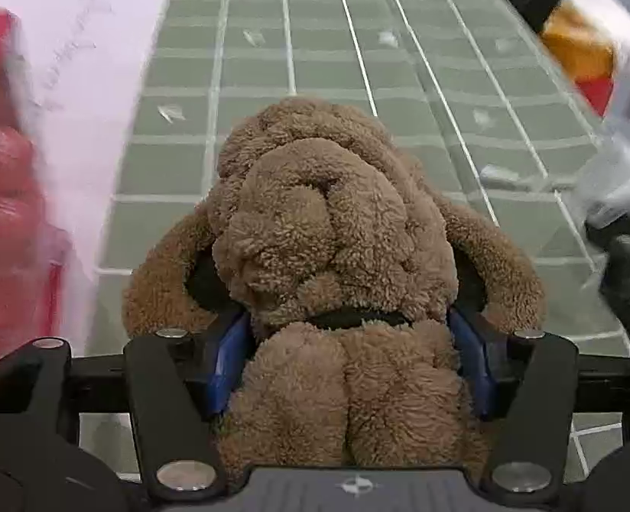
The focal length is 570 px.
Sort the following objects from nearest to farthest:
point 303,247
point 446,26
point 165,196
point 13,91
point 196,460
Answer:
point 196,460
point 303,247
point 13,91
point 165,196
point 446,26

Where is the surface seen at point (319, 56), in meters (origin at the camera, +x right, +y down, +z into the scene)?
(0.002, -0.139, 0.383)

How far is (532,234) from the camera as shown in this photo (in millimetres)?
290

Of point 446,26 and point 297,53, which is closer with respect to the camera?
point 297,53

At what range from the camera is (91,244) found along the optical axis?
0.26 m

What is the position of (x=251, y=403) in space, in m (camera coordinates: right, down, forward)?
(-0.013, 0.031, 0.116)

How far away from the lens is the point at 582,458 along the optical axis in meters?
0.21

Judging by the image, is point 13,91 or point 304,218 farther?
point 13,91

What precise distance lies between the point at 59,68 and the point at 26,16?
0.10m

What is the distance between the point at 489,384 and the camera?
0.331ft

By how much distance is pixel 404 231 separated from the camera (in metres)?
0.13

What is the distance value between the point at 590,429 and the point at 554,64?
12.04 inches

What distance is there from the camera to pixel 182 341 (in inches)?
4.23

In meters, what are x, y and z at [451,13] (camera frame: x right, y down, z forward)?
(0.116, -0.206, 0.449)

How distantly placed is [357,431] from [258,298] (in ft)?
0.12

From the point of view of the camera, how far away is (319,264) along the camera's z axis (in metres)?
0.13

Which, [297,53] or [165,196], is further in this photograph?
[297,53]

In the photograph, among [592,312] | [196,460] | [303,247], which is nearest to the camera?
[196,460]

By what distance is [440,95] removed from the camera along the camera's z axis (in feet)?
1.20

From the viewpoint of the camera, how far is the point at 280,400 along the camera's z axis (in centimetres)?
11.4

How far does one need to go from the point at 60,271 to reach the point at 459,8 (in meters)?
0.39

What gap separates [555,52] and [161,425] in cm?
89.9

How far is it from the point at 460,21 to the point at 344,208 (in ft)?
1.24
